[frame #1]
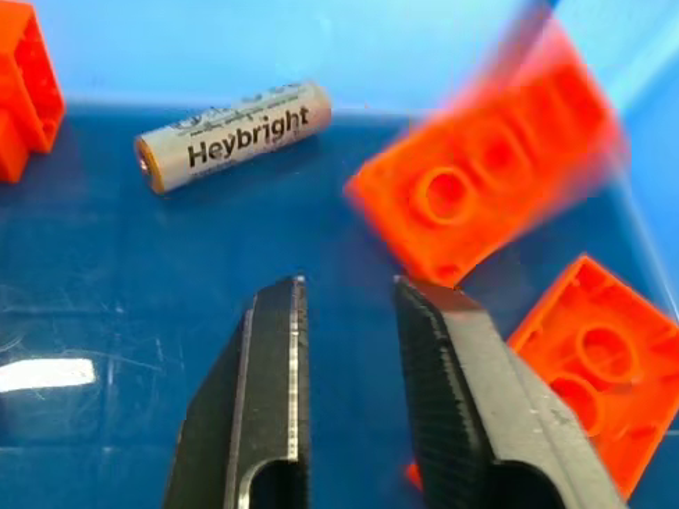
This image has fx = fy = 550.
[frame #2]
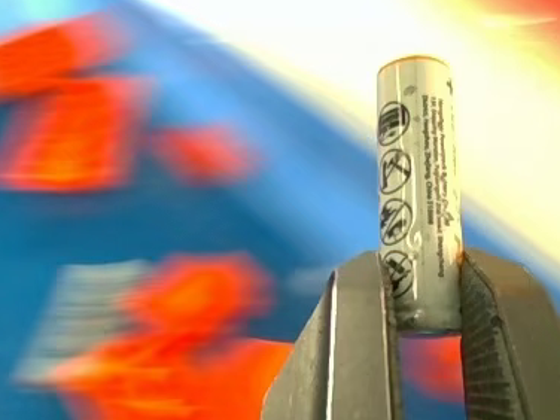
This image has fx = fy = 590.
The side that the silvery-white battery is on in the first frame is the left.
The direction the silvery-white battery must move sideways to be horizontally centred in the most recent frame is left.
